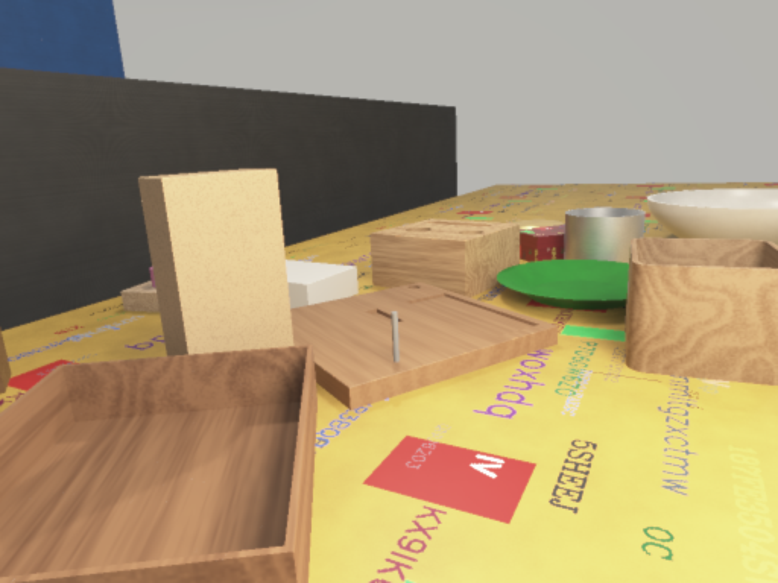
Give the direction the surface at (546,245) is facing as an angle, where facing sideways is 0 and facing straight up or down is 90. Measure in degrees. About 0 degrees
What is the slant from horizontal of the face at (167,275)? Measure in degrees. About 90 degrees
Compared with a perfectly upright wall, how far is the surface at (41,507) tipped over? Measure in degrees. About 90 degrees
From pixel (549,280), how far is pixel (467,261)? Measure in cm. About 11.5 cm
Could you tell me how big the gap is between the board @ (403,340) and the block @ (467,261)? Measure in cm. About 1.0 cm
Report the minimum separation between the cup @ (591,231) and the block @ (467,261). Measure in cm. About 6.5 cm
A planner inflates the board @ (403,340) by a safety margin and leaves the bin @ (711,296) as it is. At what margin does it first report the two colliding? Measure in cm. About 5.1 cm
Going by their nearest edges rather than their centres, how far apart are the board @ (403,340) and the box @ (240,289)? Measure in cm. About 0.6 cm
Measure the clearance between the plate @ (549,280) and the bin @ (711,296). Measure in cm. About 1.3 cm
